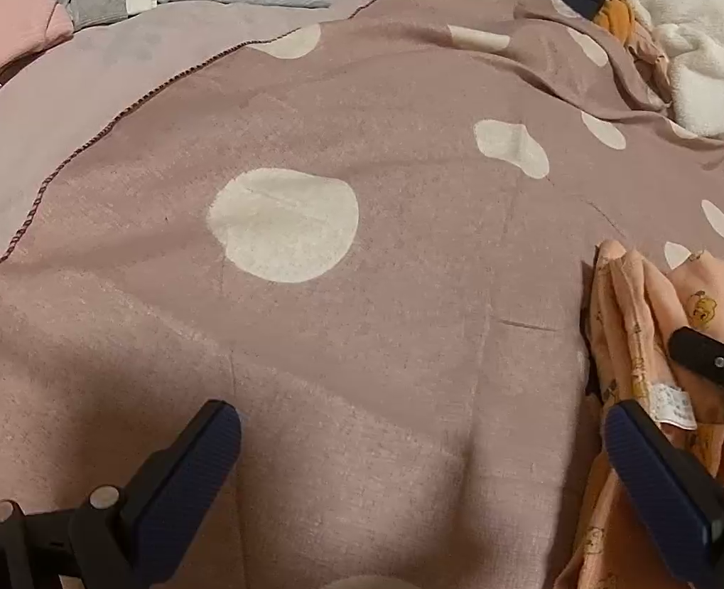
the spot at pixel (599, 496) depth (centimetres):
14.2
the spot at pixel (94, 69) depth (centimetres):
19.2
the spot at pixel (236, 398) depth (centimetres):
13.8
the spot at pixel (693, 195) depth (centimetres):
39.2
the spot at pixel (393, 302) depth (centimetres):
18.2
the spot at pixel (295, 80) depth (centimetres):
24.2
